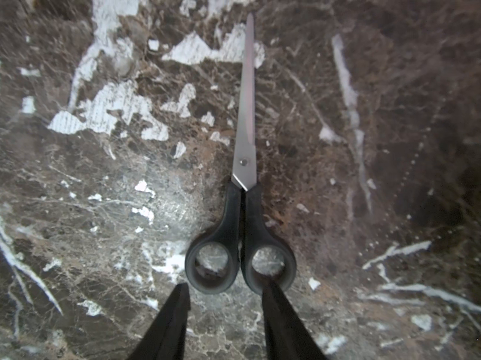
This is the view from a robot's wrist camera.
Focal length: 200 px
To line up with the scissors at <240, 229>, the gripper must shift right.
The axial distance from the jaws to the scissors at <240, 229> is 30mm.
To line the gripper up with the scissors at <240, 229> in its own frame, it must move 12mm up.
